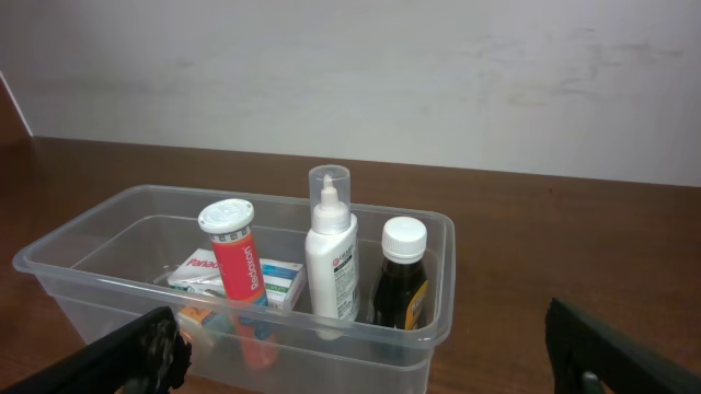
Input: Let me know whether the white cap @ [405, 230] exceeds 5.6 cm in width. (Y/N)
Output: N.
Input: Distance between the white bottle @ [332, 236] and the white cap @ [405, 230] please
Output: 6 cm.
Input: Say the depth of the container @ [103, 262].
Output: 33 cm.
